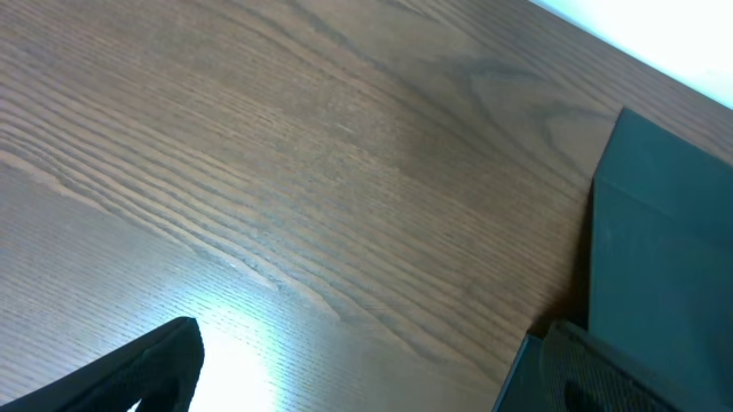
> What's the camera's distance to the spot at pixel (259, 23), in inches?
The depth is 13.2in.
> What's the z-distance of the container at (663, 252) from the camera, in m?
It's about 0.339m away.
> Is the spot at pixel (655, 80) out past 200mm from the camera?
Yes
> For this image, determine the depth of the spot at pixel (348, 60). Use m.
0.341m from the camera.
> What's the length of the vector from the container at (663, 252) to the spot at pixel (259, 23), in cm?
42.5cm or so.
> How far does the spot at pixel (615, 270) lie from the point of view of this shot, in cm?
The camera is 31.1cm from the spot at pixel (615, 270).
